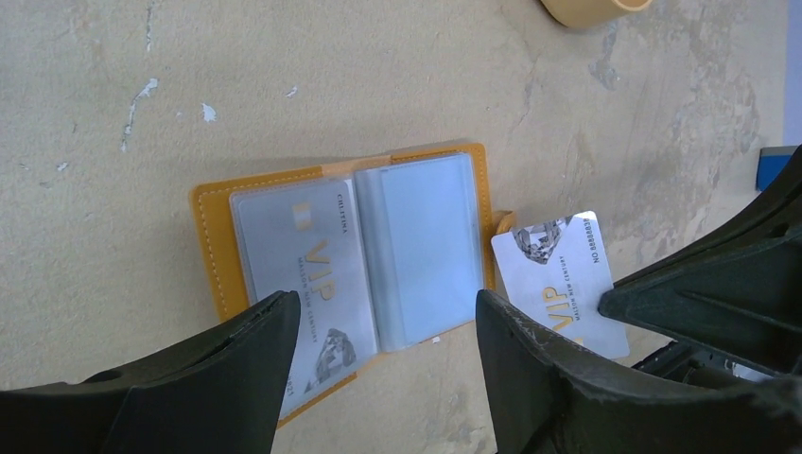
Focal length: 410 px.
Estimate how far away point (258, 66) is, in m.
0.174
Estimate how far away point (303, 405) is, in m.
0.171
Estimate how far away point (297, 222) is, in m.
0.167
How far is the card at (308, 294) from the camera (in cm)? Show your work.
Physical size ≈ 9.0 cm
Endpoints: (290, 186), (325, 390)
Apparent size = sqrt((325 - 290)^2 + (390 - 186)^2) = 207 px
Depth = focal length * physical size / apparent size = 410 * 9.0 / 207 = 17.8 cm
